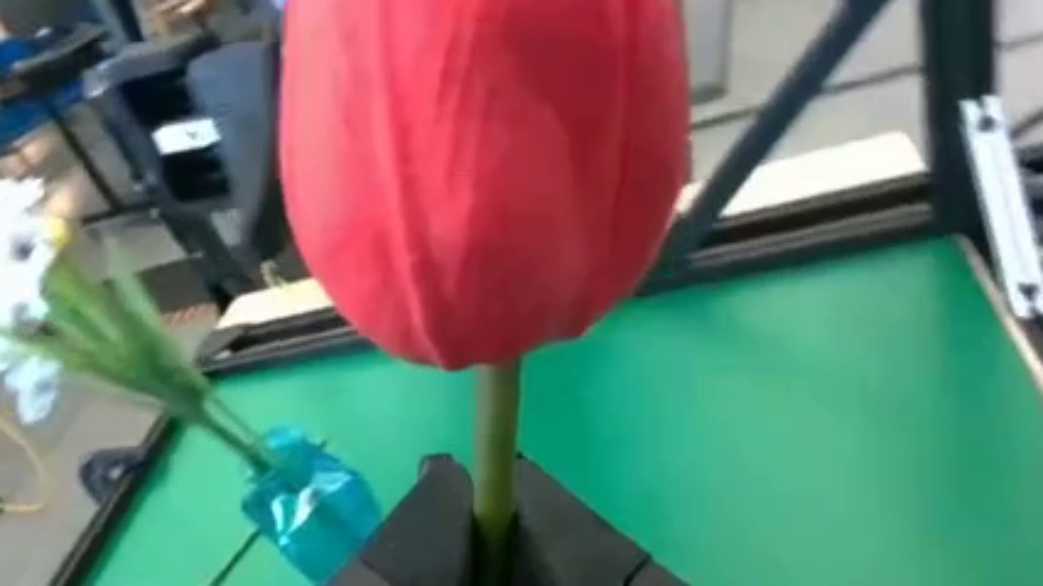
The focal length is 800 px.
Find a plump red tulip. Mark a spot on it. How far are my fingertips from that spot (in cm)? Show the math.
Where the fingertips would meet: at (478, 492), depth ≈ 11.0 cm
Plump red tulip: at (482, 140), depth ≈ 7.4 cm
Forward = object depth - fingertip depth = 7.4 - 11.0 = -3.6 cm
Right of the fingertips ≈ -0.3 cm
Down from the fingertips ≈ -3.9 cm
Distance = √(forward² + right² + down²) = √((-3.6)² + (-0.3)² + (-3.9)²) = 5.3 cm
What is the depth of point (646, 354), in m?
0.64
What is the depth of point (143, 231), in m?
4.39
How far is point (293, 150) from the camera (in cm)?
8.3
